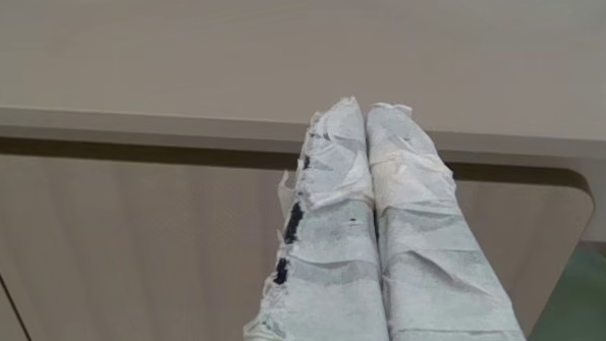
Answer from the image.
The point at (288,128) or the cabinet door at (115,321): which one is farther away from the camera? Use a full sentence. Looking at the point at (288,128) and the cabinet door at (115,321), the one further back is the cabinet door at (115,321).
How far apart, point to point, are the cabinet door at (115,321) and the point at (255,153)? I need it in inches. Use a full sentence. The direct distance between the cabinet door at (115,321) and the point at (255,153) works out to 8.2 inches.
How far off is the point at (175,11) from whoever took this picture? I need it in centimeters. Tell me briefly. The depth of the point at (175,11) is 46.0 centimeters.
